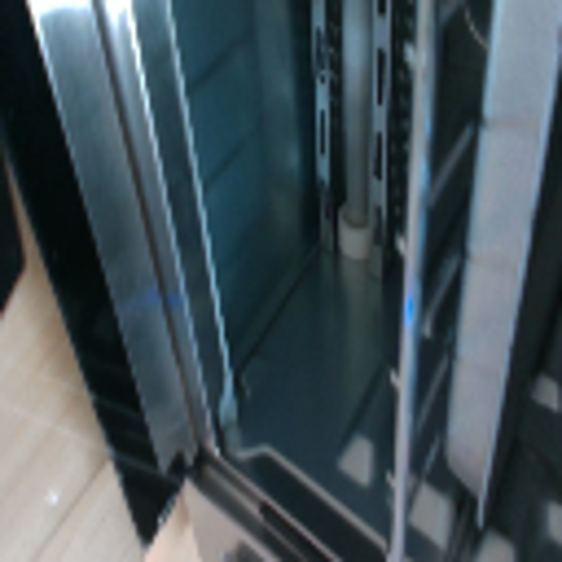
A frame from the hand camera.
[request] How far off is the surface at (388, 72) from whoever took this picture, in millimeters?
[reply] Roughly 183 mm from the viewpoint.
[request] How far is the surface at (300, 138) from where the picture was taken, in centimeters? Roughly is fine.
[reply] Approximately 21 cm.
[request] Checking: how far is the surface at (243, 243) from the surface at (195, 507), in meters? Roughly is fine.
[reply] They're about 0.07 m apart.
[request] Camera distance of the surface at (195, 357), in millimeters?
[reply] The depth is 167 mm.
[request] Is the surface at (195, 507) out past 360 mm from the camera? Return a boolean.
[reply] false
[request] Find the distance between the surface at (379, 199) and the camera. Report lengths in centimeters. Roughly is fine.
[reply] It's about 21 cm away.
